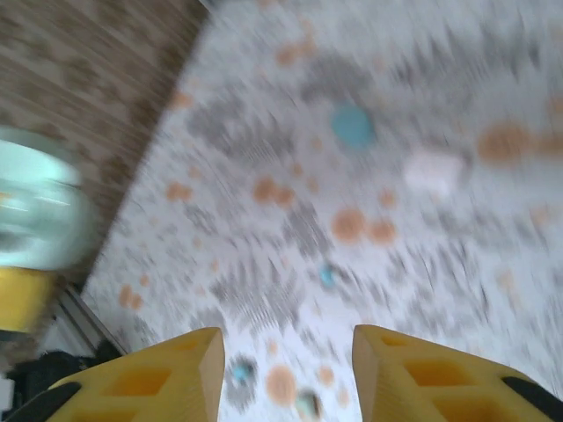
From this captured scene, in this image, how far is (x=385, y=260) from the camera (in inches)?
14.13

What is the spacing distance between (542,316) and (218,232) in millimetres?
396

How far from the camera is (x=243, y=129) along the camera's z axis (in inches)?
22.15

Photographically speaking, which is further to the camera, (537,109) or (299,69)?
(299,69)

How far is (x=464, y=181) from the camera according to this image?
33.9 centimetres

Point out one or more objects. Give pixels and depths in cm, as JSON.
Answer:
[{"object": "small pale pink case", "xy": [433, 169], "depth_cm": 33.9}]

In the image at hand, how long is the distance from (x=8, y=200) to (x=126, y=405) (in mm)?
132

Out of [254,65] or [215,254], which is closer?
[215,254]

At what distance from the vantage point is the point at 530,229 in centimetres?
29.5

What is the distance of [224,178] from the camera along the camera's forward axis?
550mm

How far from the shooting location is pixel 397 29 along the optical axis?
0.447 metres

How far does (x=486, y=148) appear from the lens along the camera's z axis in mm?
337

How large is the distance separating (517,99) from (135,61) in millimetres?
706

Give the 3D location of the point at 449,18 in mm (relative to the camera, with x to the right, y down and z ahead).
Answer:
(199, -231, 408)

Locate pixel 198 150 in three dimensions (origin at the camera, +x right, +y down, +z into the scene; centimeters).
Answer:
(-15.4, -10.8, 61.8)

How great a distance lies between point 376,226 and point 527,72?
21.2cm

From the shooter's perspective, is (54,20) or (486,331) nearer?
(486,331)

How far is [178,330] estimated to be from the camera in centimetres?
50.2
